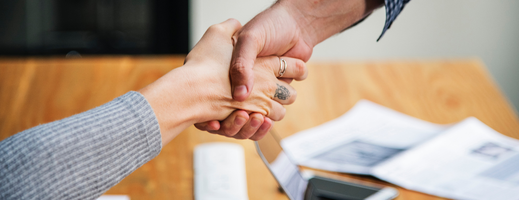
At what distance from the camera does the white paper document at pixel (x=359, y=139) appear? Measure in metres.

0.997

